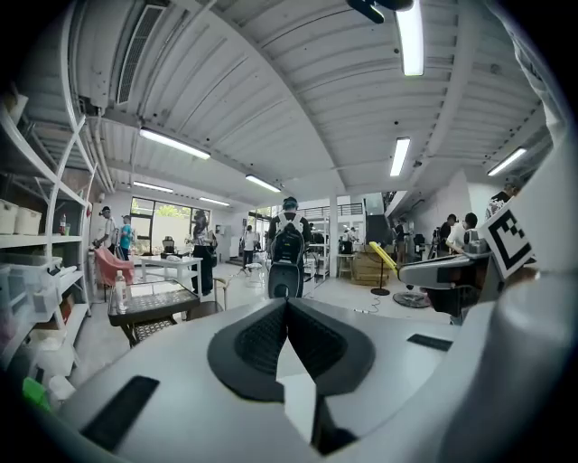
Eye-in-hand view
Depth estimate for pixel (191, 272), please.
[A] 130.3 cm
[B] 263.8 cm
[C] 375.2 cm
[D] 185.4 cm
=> D
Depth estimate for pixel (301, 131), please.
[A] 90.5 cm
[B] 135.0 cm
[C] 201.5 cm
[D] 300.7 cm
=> C
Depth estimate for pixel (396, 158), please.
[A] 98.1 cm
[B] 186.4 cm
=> B
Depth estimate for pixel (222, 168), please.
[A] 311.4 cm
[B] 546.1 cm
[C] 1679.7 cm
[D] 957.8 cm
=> A
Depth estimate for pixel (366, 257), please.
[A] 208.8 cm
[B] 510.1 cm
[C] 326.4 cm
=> C
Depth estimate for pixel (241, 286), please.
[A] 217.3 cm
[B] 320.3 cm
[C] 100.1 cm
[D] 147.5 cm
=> B
